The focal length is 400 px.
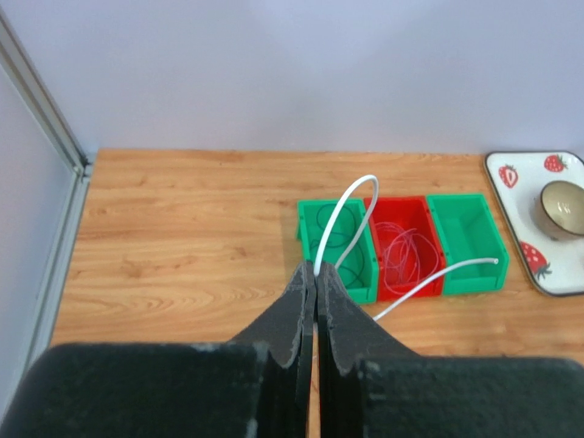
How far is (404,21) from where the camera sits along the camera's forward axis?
607mm

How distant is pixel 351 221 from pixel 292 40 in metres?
0.326

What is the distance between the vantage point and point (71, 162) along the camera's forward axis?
2.672 feet

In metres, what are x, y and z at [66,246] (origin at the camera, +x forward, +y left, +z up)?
(0.717, 0.395, -0.049)

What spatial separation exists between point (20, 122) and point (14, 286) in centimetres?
26.1

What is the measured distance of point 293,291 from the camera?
0.110 m

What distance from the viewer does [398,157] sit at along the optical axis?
2.867 feet

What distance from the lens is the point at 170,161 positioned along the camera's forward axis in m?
0.823

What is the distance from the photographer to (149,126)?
2.568 ft

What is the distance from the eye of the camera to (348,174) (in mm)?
838

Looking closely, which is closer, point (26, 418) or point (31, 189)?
point (26, 418)

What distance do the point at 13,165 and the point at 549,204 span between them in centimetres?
98.2

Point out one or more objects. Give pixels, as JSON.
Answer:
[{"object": "white cable", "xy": [338, 205]}]

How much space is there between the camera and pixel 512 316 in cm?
69.5

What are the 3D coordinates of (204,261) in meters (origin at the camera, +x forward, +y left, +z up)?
(0.713, 0.154, -0.076)

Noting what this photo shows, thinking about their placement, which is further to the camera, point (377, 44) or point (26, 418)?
point (377, 44)

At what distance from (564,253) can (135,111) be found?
0.890m

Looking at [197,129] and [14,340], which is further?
[197,129]
